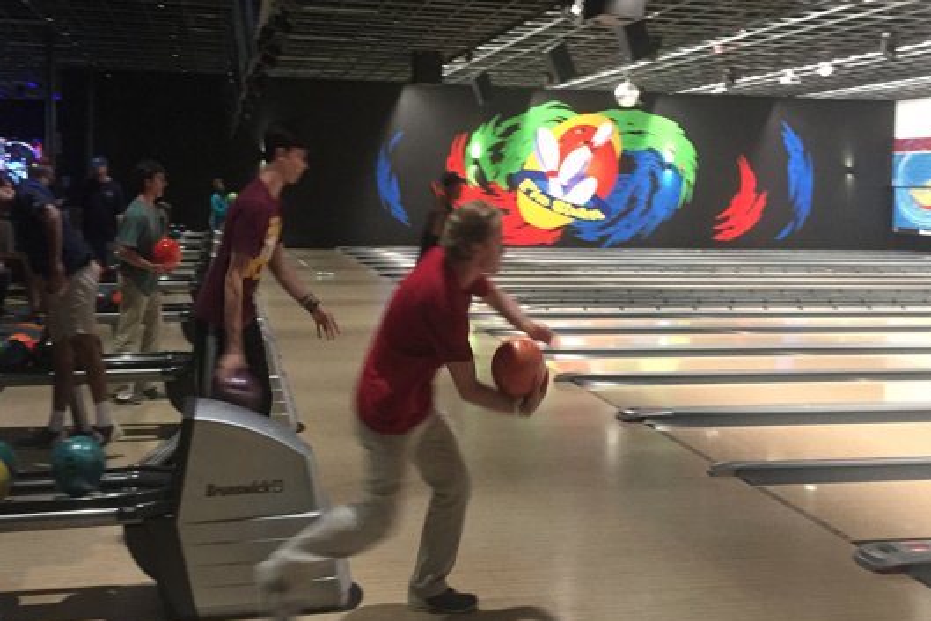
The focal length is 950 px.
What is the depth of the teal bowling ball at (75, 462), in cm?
285.7
